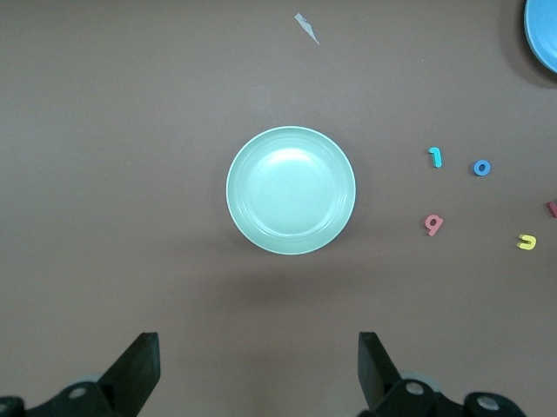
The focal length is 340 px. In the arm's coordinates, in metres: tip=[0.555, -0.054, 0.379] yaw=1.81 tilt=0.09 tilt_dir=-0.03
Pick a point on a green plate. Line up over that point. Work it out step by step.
Green plate: at (291, 190)
Spot straight below the gripper: (280, 210)
Gap right in the picture: about 0.018 m
Gap up in the picture: about 0.031 m
Picture right, in the arm's axes = (cos(yaw), sin(yaw)) = (cos(1.81), sin(1.81)) = (-0.237, 0.972)
Picture up, in the arm's axes = (-sin(yaw), cos(yaw)) = (-0.972, -0.237)
Move = gap right * picture right + gap up * picture up = 0.018 * (-0.237, 0.972) + 0.031 * (-0.972, -0.237) = (-0.034, 0.010) m
Goal = tip + move = (0.555, -0.054) + (-0.034, 0.010) = (0.521, -0.044) m
Distance to move = sqrt((-0.034)^2 + 0.010^2) = 0.035 m
Lined up to begin with (within 0.02 m)? 0.035 >= 0.02, so no
